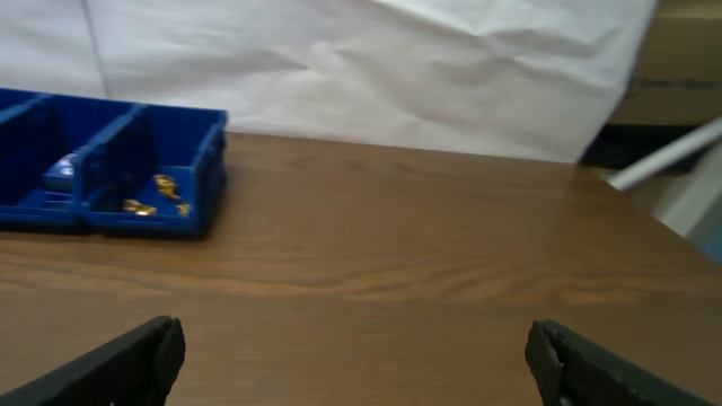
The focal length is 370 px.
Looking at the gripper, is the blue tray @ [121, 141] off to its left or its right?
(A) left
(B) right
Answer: A
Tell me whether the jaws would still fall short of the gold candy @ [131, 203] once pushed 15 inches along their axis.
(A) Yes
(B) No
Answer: B
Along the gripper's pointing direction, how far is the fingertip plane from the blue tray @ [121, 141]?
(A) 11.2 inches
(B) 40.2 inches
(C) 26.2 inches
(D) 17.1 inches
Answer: A
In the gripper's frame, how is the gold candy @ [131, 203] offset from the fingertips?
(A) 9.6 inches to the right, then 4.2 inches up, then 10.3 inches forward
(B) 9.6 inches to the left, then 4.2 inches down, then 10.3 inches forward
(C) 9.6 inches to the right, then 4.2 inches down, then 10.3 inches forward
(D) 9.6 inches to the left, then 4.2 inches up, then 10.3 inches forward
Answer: B
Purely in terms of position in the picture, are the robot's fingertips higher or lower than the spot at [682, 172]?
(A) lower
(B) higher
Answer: A
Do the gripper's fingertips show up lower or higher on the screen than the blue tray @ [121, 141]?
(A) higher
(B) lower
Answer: B
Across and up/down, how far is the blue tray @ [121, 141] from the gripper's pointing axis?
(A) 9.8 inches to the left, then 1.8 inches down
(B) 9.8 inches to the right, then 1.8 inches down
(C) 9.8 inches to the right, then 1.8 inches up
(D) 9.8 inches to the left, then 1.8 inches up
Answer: A
